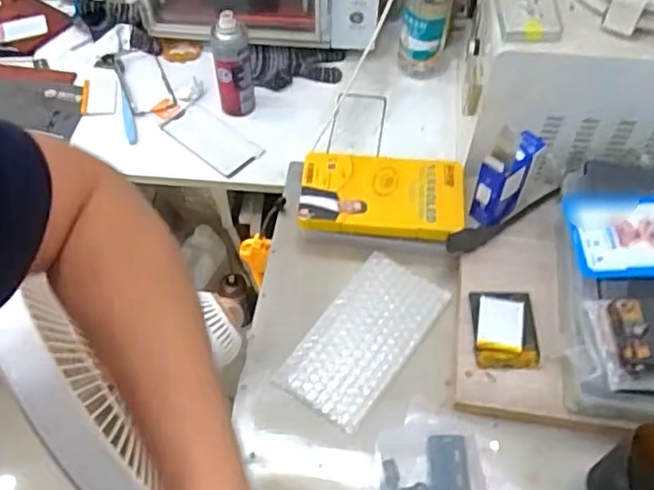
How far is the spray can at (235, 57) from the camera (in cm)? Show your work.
Opposite edges: (224, 10), (243, 117)
True size ≈ 15.4 cm
Size in the image = √((243 − 224)² + (117 − 10)²) = 109 px
Focal length ≈ 630 px
Distance = focal length × true size ÷ size in the image = 630 × 15.4 ÷ 109 = 89.0 cm
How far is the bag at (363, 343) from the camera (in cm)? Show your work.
Opposite edges: (413, 272), (310, 408)
True size ≈ 18.4 cm
Size in the image = √((413 − 310)² + (408 − 272)²) = 171 px
Distance = focal length × true size ÷ size in the image = 630 × 18.4 ÷ 171 = 67.8 cm
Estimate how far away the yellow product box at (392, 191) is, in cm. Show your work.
Opposite edges: (300, 191), (465, 203)
True size ≈ 19.7 cm
Size in the image = √((465 − 300)² + (203 − 191)²) = 165 px
Distance = focal length × true size ÷ size in the image = 630 × 19.7 ÷ 165 = 75.2 cm
